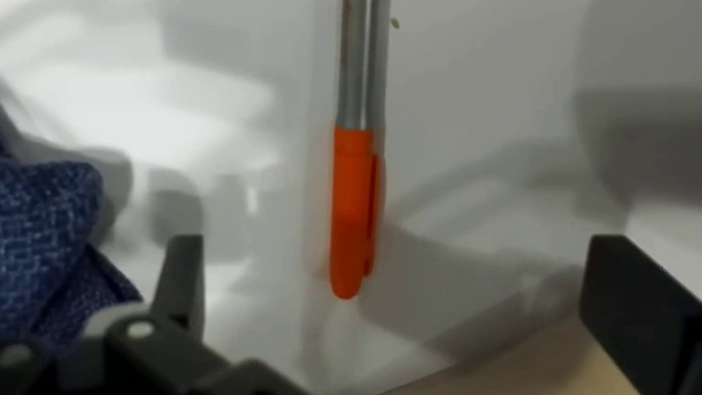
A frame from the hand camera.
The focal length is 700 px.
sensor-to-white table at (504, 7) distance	21.9 centimetres
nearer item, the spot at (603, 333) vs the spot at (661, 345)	The spot at (661, 345)
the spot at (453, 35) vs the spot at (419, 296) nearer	The spot at (453, 35)
